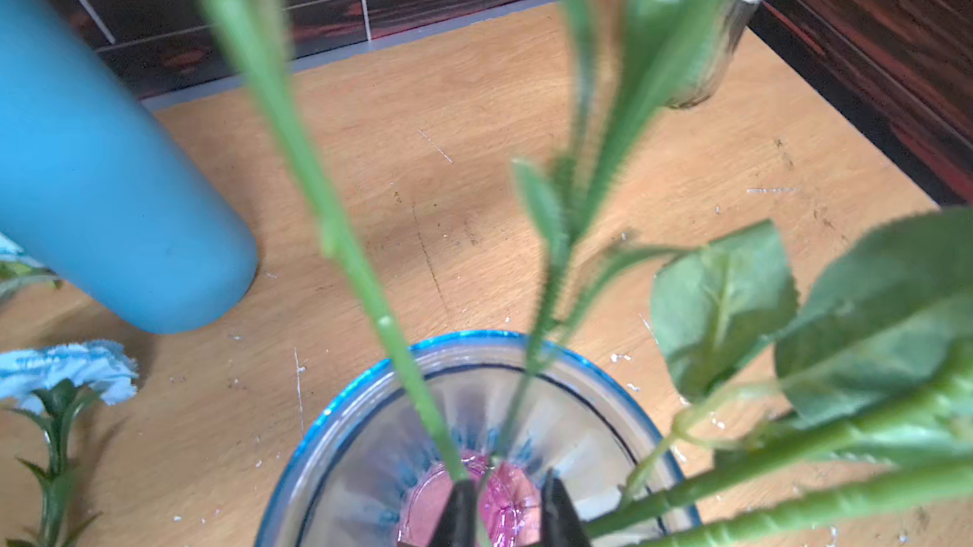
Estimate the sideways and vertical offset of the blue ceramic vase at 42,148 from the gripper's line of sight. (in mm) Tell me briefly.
About 196 mm to the left and 45 mm up.
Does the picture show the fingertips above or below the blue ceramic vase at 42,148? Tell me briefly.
In the picture, the fingertips are below the blue ceramic vase at 42,148.
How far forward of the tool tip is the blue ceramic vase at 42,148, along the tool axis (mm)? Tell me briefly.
120 mm.
